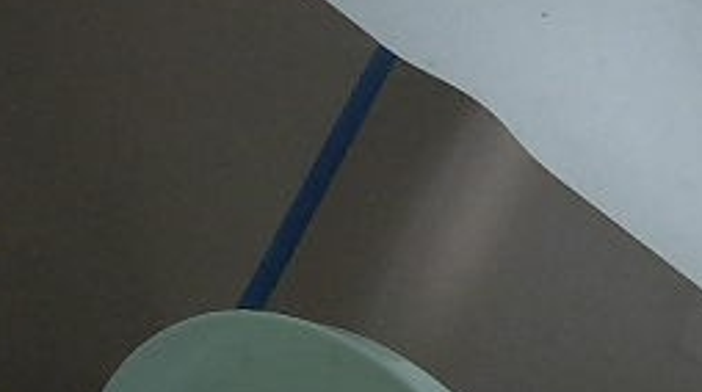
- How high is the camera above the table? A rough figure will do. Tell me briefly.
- The camera is at 19 inches.
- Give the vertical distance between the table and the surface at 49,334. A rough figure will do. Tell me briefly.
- It's 0 inches up.
